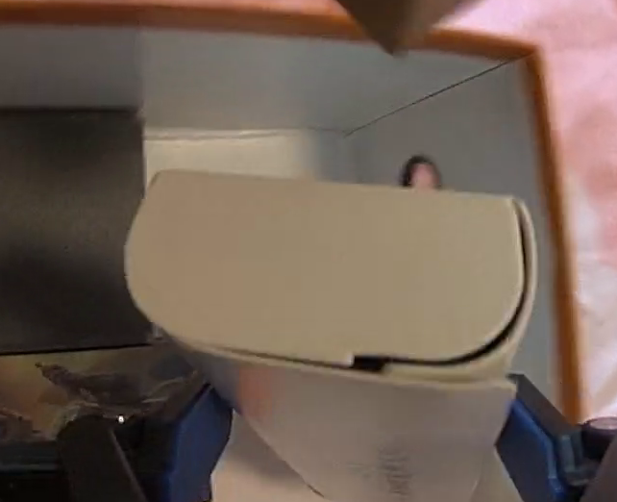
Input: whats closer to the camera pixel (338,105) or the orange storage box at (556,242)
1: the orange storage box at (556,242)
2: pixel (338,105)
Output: 1: the orange storage box at (556,242)
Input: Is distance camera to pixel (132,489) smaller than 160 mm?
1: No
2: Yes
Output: 2: Yes
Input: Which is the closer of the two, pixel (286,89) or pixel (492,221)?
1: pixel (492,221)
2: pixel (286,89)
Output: 1: pixel (492,221)
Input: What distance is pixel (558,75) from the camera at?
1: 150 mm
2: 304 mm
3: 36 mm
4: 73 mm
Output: 2: 304 mm
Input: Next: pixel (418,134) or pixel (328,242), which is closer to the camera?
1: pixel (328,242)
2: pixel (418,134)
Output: 1: pixel (328,242)
